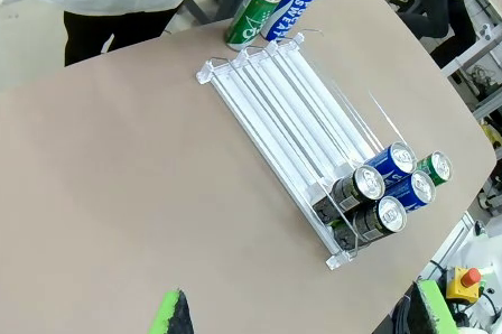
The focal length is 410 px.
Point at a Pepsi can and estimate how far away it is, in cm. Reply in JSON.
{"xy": [412, 192], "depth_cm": 56.6}
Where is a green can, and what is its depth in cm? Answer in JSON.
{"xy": [435, 165], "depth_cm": 61.0}
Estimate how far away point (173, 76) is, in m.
0.62
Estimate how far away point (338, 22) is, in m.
0.89
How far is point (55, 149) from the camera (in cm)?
49.1
